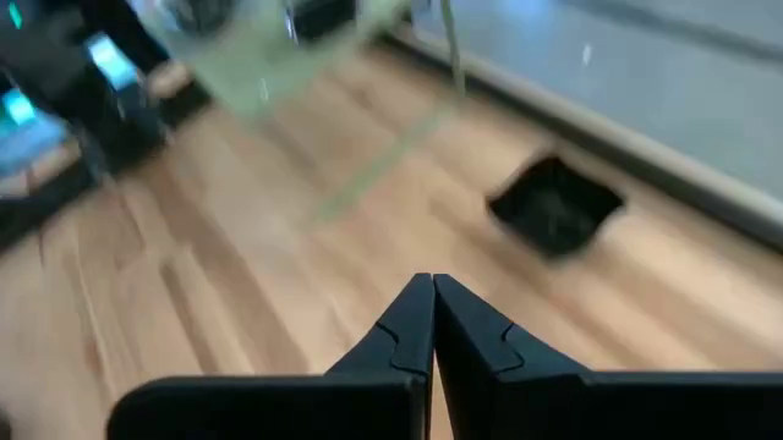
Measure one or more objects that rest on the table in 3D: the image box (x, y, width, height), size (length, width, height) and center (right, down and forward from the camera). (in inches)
1. black square bowl: [488, 155, 136, 104]; [3.1, 2.9, 1.1]; [5.5, -0.3, 13.5] in

